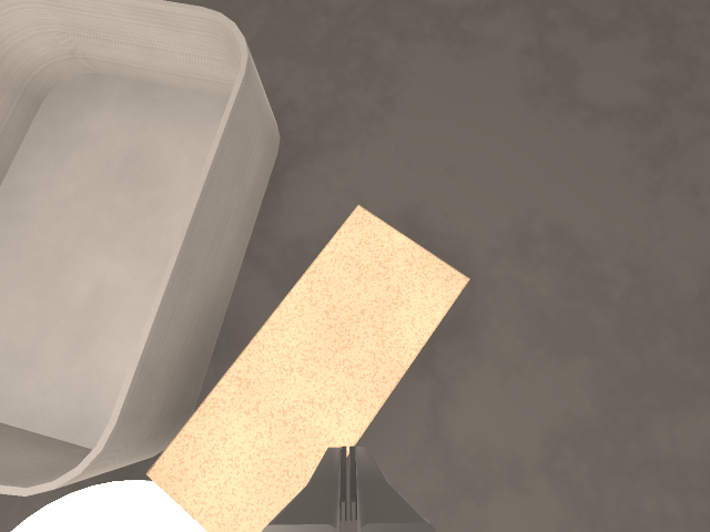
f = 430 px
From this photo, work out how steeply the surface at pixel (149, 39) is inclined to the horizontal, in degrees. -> 90°
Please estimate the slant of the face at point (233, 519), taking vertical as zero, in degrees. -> 90°
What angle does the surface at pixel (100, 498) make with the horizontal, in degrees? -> 26°
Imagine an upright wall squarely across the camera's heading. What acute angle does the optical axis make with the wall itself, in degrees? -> 16°
